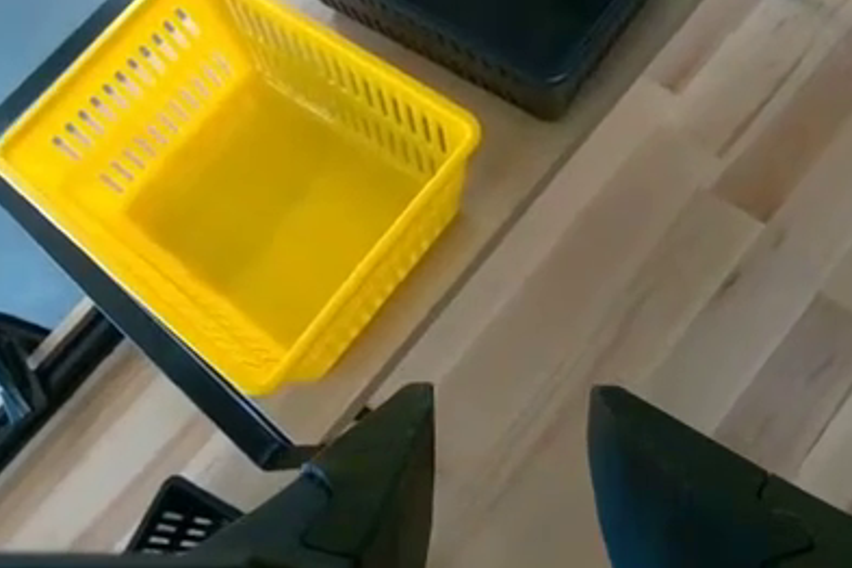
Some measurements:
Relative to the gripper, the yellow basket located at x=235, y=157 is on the left.
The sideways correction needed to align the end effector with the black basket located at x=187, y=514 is 6 in left.
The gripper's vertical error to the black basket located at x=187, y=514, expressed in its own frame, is 7 in down.
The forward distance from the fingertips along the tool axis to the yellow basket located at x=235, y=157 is 9 in.
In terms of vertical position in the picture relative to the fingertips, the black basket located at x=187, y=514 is further down.
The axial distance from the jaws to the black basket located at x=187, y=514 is 9 in.
